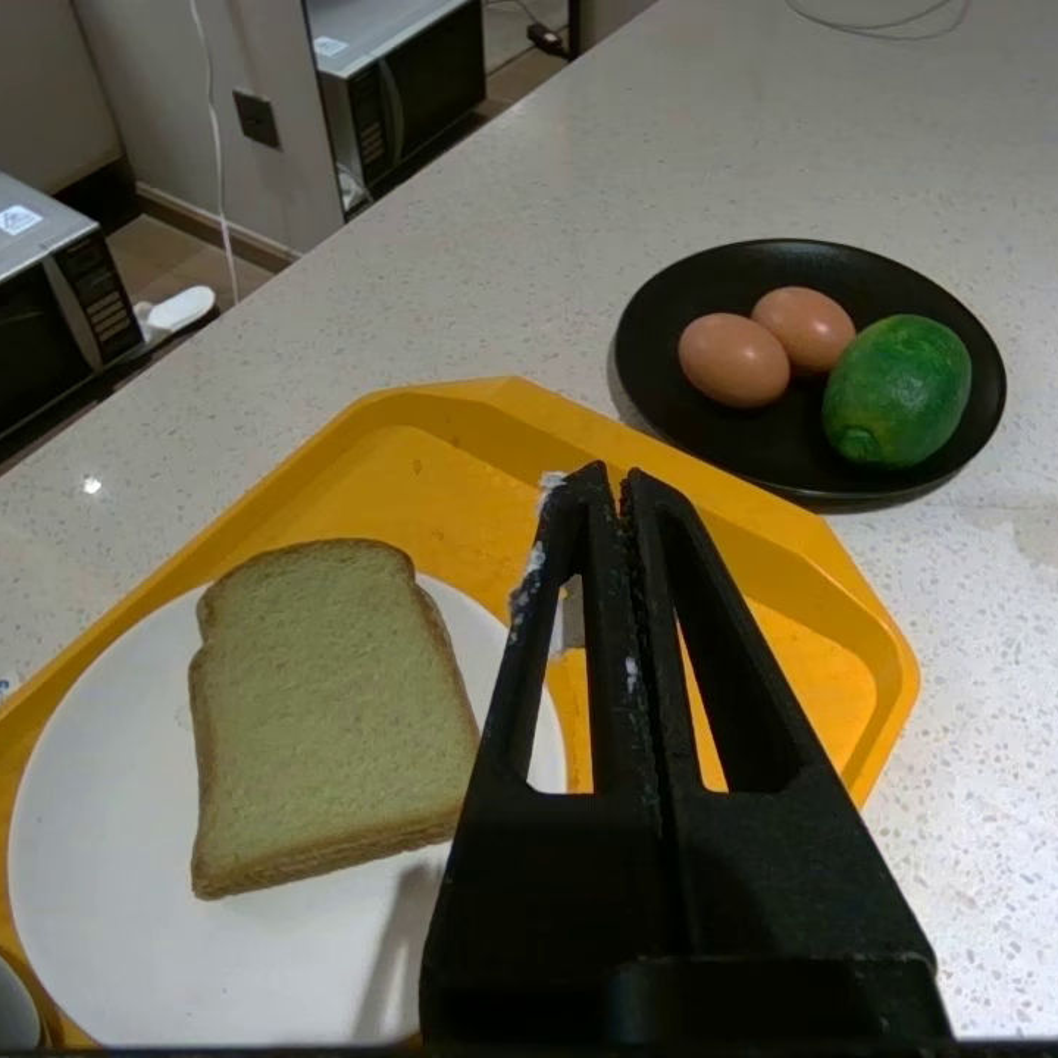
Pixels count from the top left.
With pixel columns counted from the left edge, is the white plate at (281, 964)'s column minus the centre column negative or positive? Negative
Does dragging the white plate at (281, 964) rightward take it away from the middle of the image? No
